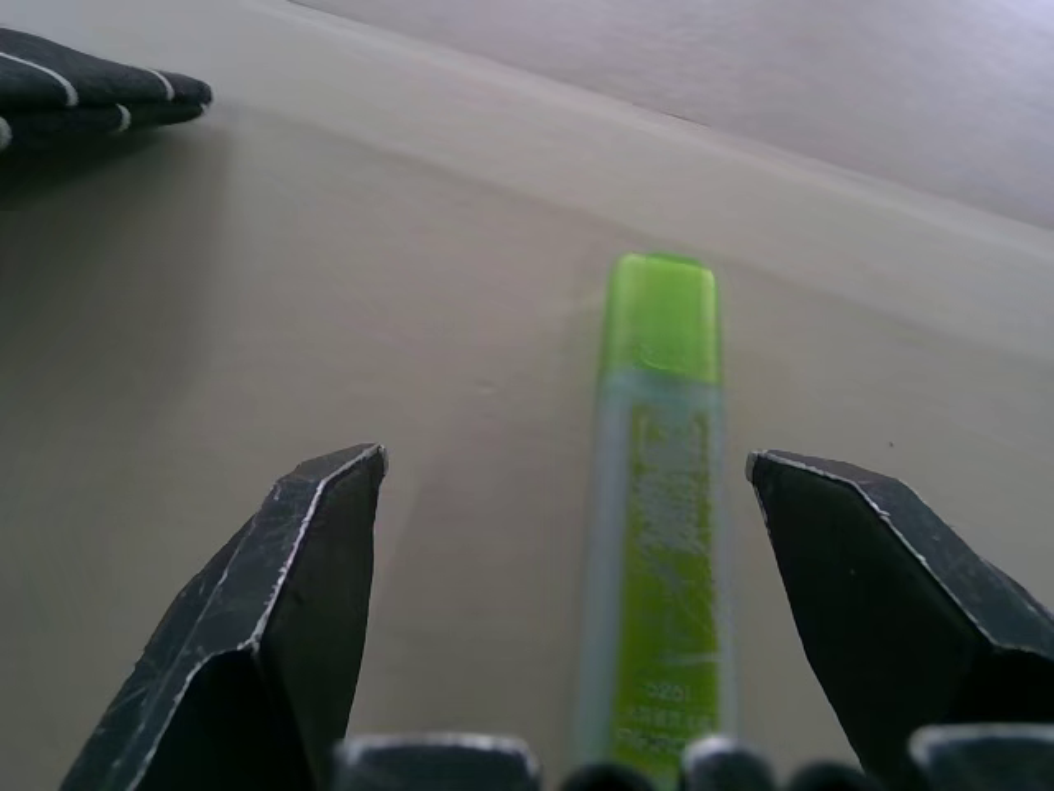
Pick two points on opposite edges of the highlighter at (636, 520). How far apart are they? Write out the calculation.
Physical size ≈ 2.2 cm
Opposite edges: (591, 517), (719, 527)
Size in the image = √((719 - 591)² + (527 - 517)²) = 128 px
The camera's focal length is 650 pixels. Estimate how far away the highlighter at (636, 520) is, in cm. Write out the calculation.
Distance = focal length · physical size / size in the image = 650 · 2.2 / 128 = 11.2 cm
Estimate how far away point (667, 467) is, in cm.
11.4
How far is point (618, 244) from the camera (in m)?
0.16
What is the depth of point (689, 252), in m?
0.16
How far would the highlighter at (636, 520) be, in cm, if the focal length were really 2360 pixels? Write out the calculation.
Distance = focal length · physical size / size in the image = 2360 · 2.2 / 128 = 40.6 cm
